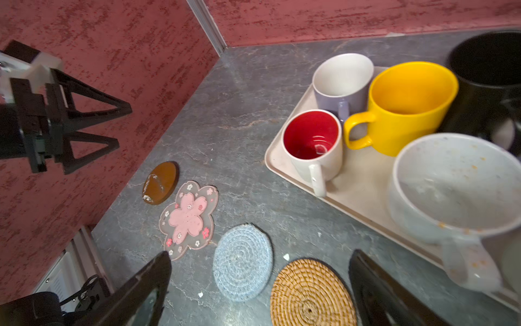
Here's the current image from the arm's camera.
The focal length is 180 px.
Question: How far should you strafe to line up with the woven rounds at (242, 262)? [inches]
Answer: It's 0.9 inches to the left.

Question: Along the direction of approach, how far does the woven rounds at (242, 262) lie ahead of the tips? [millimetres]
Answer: Approximately 132 millimetres.

